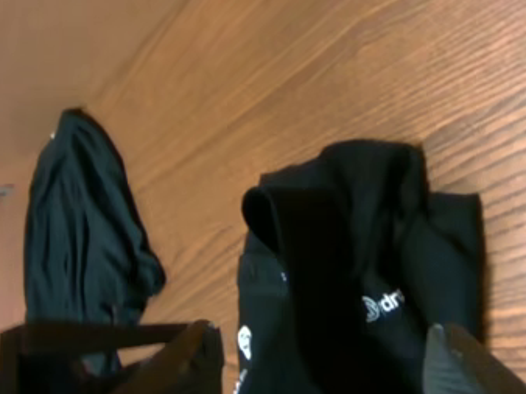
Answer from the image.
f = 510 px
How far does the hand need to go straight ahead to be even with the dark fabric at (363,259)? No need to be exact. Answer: 7 inches.
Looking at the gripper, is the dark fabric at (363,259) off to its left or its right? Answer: Right.
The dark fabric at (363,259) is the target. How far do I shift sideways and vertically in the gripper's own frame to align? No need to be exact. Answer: Right by 1 inch and down by 4 inches.
